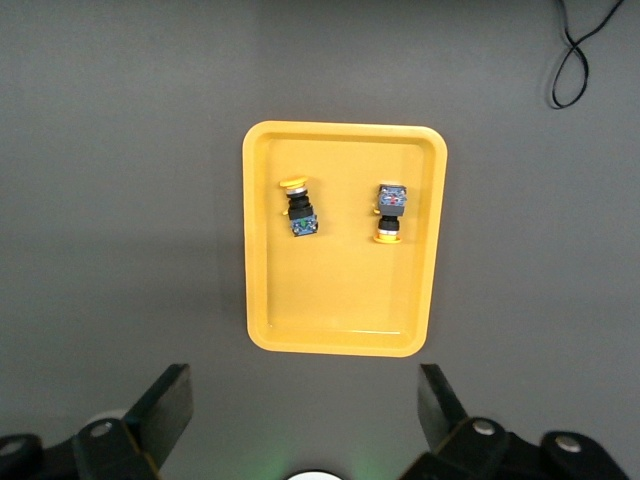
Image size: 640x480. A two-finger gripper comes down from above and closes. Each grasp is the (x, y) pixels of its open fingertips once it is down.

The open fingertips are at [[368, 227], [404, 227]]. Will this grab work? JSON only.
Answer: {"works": true}

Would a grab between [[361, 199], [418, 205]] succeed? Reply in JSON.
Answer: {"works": true}

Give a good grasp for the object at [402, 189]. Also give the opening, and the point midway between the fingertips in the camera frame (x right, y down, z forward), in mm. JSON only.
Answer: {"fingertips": [[367, 210], [407, 213]], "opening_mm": 57, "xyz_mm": [90, -41, 540]}

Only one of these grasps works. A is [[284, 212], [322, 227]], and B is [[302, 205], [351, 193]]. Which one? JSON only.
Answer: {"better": "A", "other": "finger_hits_object"}

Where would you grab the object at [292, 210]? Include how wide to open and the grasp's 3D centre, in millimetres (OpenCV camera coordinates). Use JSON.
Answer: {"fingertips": [[282, 209], [320, 200]], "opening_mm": 54, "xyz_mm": [-30, -51, 543]}

